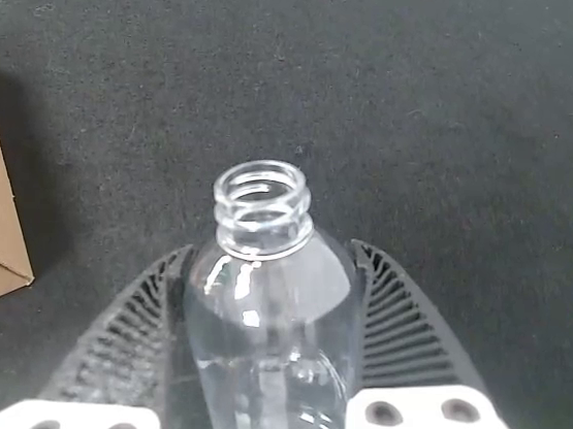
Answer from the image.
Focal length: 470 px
how far is point (x=296, y=156) from point (x=214, y=59) in real life
(in millimeters) A rough figure will do. Answer: 87
What is the distance between point (x=108, y=113) and point (x=23, y=11), measured point to point in millimeters? A rough figure will do. Answer: 108
Please verify whether the lens is less than 600 millimeters from point (x=296, y=156). Answer: yes
is point (x=467, y=60) closer than 590 millimeters to the camera Answer: yes
What's the distance from my viewpoint to point (x=469, y=210) in millimeters? A rough figure will do. Answer: 252
Depth-wise, which is further back, point (x=123, y=150) or point (x=23, y=11)? Answer: point (x=23, y=11)
How far does the camera sit from point (x=108, y=113) in millimeters? A rough figure will do. Answer: 278
